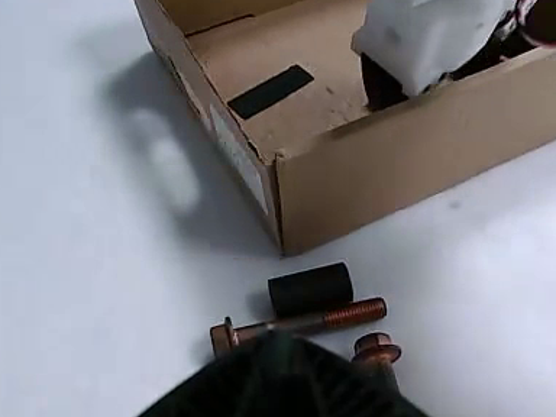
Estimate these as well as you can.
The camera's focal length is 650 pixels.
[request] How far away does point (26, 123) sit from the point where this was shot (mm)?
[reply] It's about 371 mm away.
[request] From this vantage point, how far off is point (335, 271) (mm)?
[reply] About 273 mm from the camera.
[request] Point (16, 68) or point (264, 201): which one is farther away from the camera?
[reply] Point (16, 68) lies farther out.
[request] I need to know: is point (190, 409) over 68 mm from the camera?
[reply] yes
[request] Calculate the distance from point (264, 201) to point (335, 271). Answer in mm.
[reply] About 43 mm apart.
